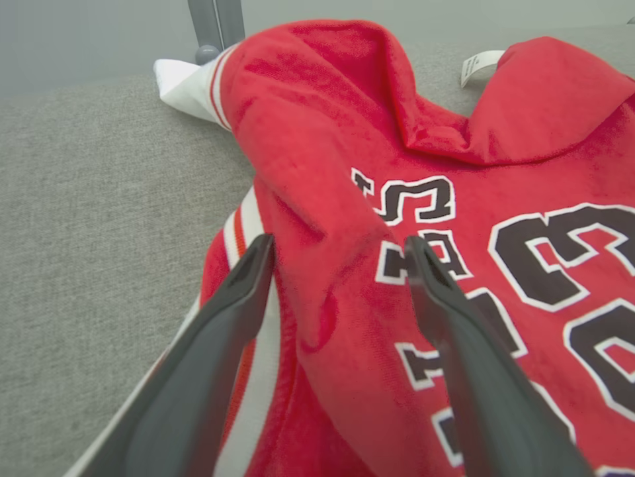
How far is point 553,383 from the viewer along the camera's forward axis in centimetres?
10.7

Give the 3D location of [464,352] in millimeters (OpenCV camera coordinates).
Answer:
(31, 24, 68)

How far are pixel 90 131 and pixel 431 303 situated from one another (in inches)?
8.02

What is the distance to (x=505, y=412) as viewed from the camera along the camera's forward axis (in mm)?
58

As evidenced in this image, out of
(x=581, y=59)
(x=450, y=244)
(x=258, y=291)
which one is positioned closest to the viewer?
(x=258, y=291)

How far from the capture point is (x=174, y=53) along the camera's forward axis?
485 millimetres

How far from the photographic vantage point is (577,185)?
155 mm

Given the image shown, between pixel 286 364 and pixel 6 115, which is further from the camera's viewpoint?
pixel 6 115

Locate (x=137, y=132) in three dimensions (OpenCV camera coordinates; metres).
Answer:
(-0.102, -0.061, 0.183)

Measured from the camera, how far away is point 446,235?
0.139 metres

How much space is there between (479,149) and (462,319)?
111 mm

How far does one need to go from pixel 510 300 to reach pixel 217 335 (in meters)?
0.111

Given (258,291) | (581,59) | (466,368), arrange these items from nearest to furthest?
(466,368) → (258,291) → (581,59)

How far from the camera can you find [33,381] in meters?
0.108

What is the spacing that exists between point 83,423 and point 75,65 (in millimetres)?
542

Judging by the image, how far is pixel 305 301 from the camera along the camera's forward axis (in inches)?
3.74

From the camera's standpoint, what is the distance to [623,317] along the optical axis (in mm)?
120

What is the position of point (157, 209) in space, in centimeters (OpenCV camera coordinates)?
(-7.3, -1.4, 15.0)

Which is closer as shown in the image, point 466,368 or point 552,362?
point 466,368

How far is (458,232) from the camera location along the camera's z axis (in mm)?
141

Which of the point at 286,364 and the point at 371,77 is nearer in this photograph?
the point at 286,364

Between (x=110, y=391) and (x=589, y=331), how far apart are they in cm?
17.4

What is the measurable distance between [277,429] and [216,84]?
12.2 cm
